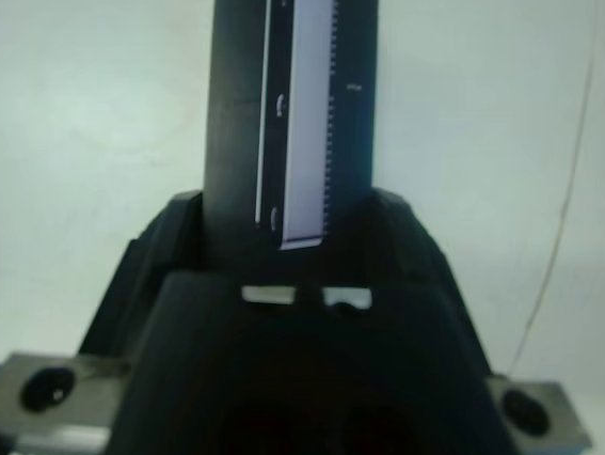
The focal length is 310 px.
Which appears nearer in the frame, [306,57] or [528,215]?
[306,57]

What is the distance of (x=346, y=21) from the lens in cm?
10.1

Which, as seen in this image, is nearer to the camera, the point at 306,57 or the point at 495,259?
the point at 306,57

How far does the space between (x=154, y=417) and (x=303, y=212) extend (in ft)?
0.218

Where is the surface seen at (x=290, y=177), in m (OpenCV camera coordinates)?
(-0.004, -0.015, 0.094)

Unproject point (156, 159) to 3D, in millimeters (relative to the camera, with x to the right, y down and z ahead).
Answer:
(-57, -27, 120)

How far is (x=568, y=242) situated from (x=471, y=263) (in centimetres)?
5.5

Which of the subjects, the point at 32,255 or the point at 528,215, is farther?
the point at 528,215

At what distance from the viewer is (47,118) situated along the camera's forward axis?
4.40 inches

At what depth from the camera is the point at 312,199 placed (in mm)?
97

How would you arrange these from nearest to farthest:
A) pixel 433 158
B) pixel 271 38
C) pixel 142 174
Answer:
pixel 271 38, pixel 142 174, pixel 433 158

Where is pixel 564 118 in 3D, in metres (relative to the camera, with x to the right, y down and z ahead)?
(0.132, -0.055, 0.164)

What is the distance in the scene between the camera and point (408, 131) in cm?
14.5

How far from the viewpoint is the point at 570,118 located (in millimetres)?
165

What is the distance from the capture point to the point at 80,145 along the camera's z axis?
114 millimetres

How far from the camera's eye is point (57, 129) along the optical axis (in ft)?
0.369

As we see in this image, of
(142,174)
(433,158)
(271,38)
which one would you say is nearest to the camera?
(271,38)

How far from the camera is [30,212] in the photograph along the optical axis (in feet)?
0.361

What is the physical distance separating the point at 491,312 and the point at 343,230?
96 mm

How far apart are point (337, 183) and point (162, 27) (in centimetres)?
9.7

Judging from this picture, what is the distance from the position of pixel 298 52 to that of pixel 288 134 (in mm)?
25

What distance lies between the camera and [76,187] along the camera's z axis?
11.4cm

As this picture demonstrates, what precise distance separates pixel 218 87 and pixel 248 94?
0.012 metres
